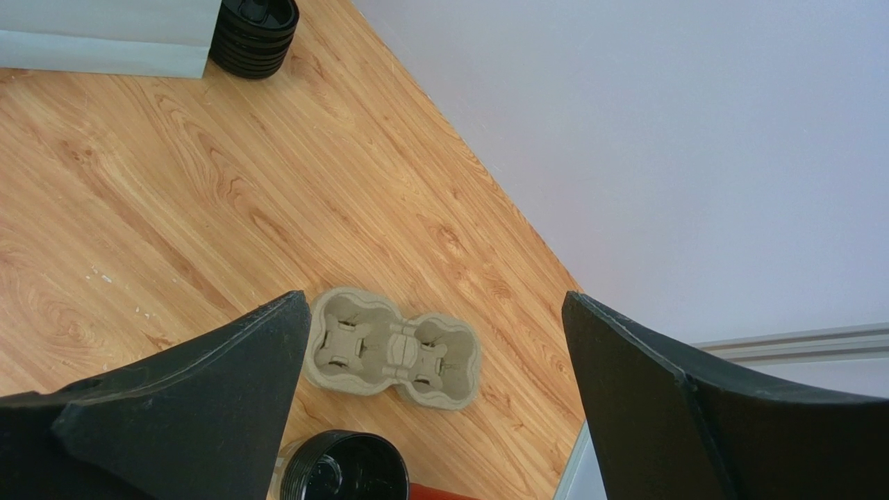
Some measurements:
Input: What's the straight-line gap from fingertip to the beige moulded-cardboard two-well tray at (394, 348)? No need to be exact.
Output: 35 cm
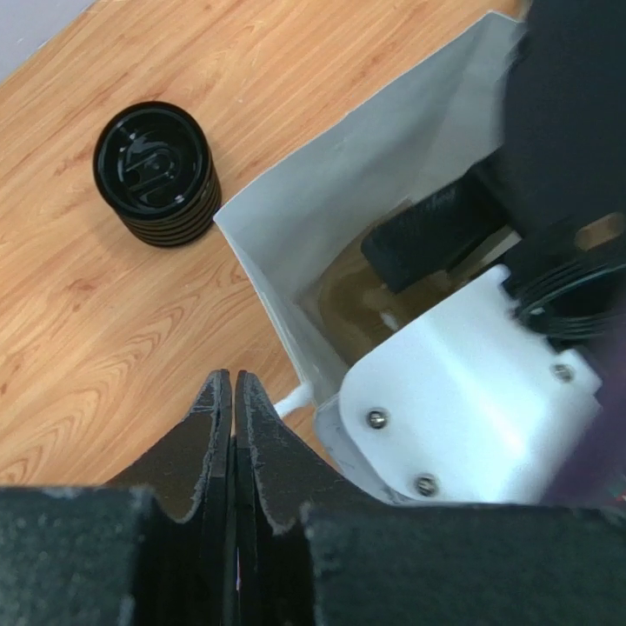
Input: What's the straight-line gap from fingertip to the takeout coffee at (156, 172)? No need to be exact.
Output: 32 cm
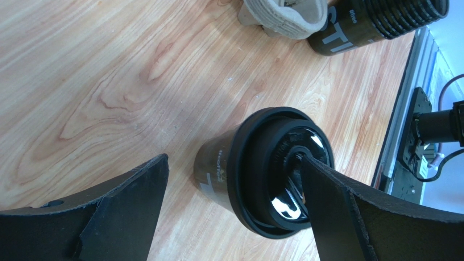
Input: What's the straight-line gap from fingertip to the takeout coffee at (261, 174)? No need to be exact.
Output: 2 cm
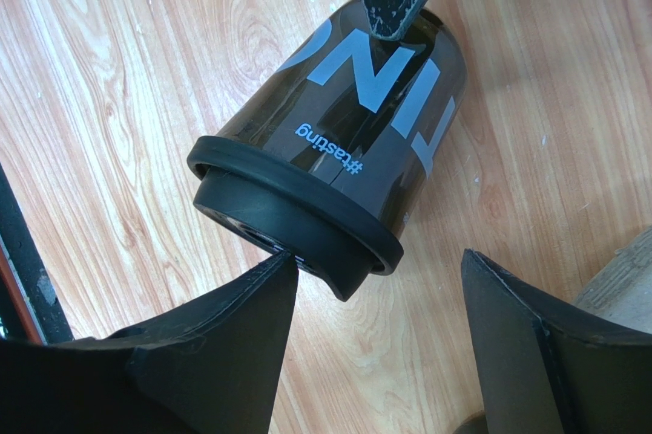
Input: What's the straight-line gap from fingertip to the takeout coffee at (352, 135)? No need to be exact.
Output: 5 cm
